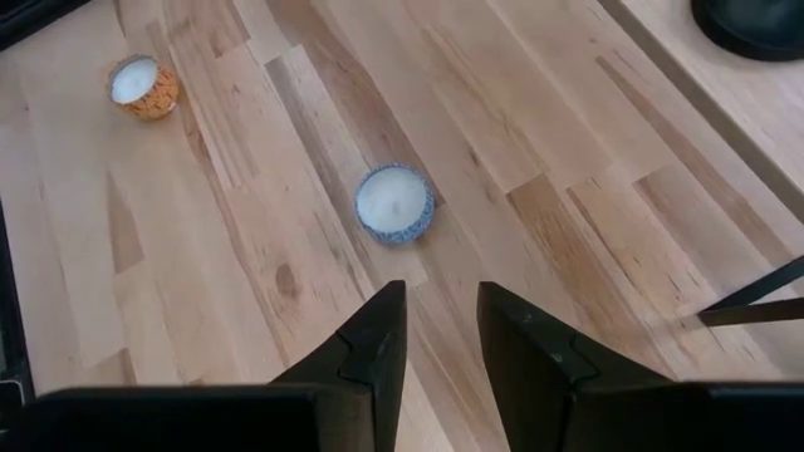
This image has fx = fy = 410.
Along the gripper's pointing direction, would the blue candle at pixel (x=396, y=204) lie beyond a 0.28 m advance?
No.
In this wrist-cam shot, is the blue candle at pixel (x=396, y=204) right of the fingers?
No.
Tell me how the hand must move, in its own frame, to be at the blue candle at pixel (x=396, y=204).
0.022 m left, 0.041 m down and 0.214 m forward.
